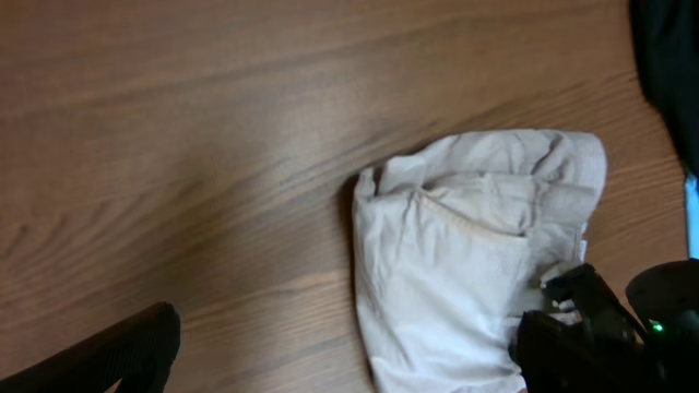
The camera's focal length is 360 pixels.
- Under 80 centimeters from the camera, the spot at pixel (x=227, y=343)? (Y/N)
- Y
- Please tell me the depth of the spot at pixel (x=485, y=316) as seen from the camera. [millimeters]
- In this image, the depth of the spot at pixel (x=485, y=316) is roughly 359 millimeters.
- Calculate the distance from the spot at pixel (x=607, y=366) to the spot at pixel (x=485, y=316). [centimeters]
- The spot at pixel (x=485, y=316) lies at a distance from the spot at pixel (x=607, y=366) of about 32.0 centimeters.
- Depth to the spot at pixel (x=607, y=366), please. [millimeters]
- From the lens, the spot at pixel (x=607, y=366) is about 65 millimeters away.
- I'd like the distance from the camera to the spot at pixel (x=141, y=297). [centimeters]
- The spot at pixel (x=141, y=297) has a depth from the camera of 32.4 centimeters.
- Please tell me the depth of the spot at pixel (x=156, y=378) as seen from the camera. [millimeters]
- Along the camera's viewing axis, the spot at pixel (x=156, y=378) is 85 millimeters out.
